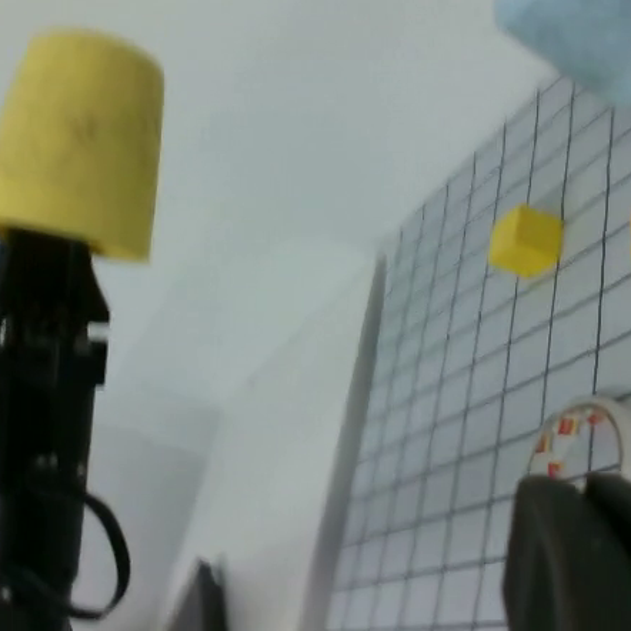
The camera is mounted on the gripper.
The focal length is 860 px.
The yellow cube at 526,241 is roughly 5 cm across.
